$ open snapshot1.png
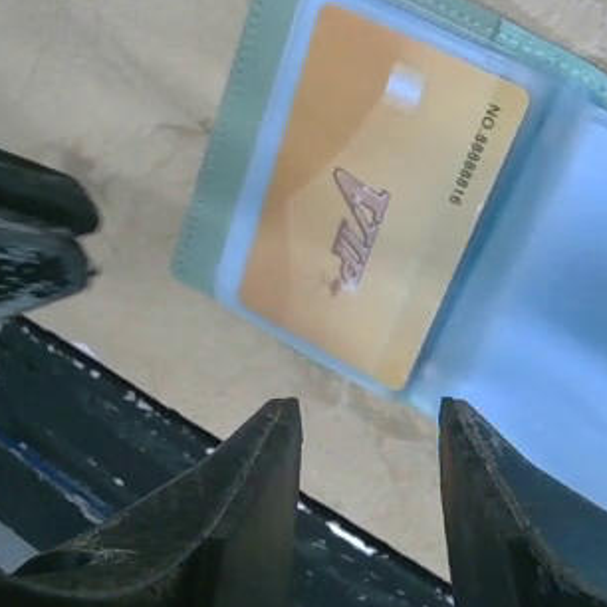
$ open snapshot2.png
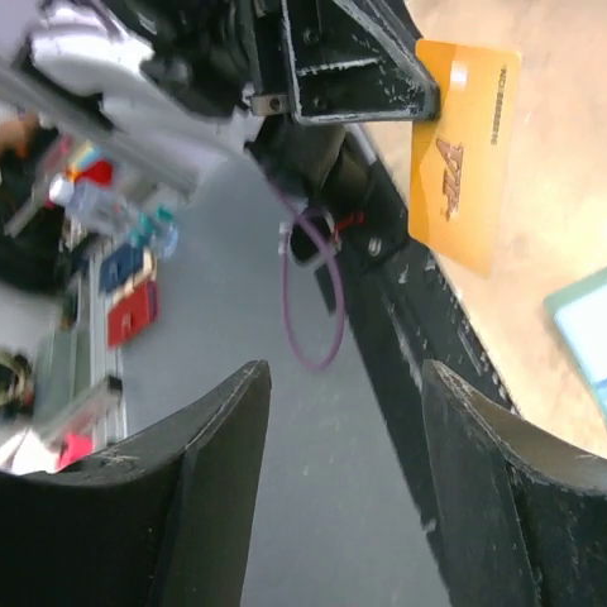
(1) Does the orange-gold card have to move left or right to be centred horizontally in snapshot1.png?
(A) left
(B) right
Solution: A
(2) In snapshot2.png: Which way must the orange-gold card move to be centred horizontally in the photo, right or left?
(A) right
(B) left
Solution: B
